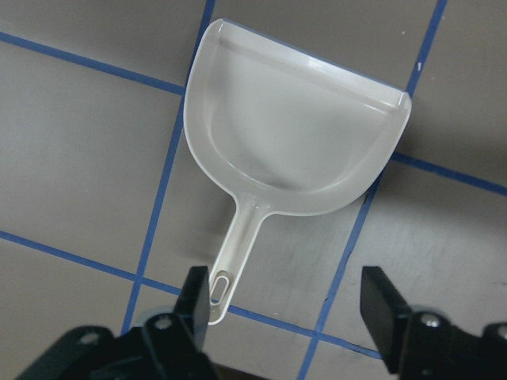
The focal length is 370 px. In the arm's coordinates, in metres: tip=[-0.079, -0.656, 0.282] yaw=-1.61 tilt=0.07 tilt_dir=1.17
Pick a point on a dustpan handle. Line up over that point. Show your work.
Dustpan handle: at (250, 214)
Where the gripper would land: (290, 179)
Error right in the image ≈ -0.040 m
Error up in the image ≈ -0.027 m
Image right, in the arm's axes = (cos(yaw), sin(yaw)) = (cos(-1.61), sin(-1.61)) = (-0.039, -0.999)
Image up, in the arm's axes = (-sin(yaw), cos(yaw)) = (0.999, -0.039)
Move = error right · image right + error up · image up = -0.040 · (-0.039, -0.999) + (-0.027) · (0.999, -0.039) = (-0.025, 0.041) m
Target = tip + move = (-0.079, -0.656) + (-0.025, 0.041) = (-0.104, -0.615) m
Distance to move = √((-0.025)² + 0.041²) = 0.048 m
Lined up before moving (within 0.02 m)? 0.048 ≥ 0.02, so no
